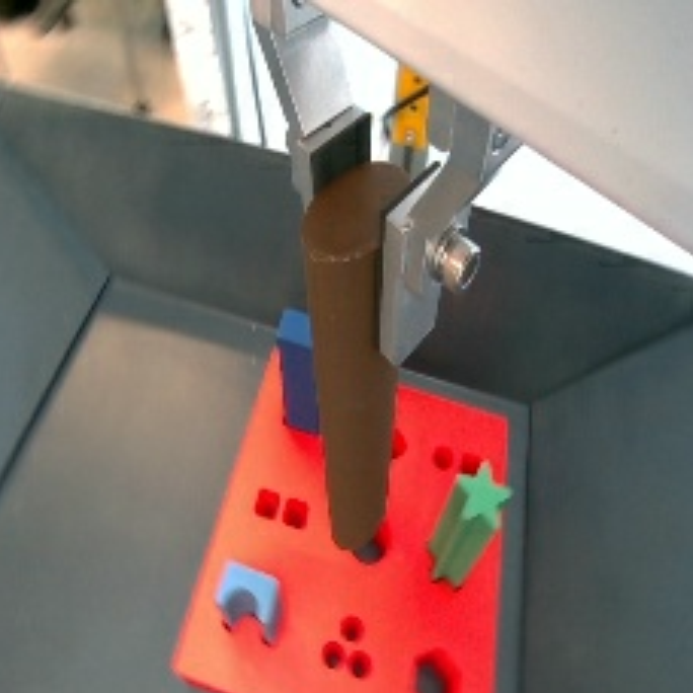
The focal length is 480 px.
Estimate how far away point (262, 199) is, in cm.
45.6
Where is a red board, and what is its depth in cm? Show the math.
Location: (348, 651)
Edges: (221, 518), (496, 605)
Size in pixels = √((496 - 221)² + (605 - 518)²) = 288 px
Real size ≈ 22.8 cm
Distance from the camera = focal length × real size / size in pixels = 480 × 22.8 / 288 = 38.0 cm
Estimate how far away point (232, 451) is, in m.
0.471
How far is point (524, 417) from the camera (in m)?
0.505
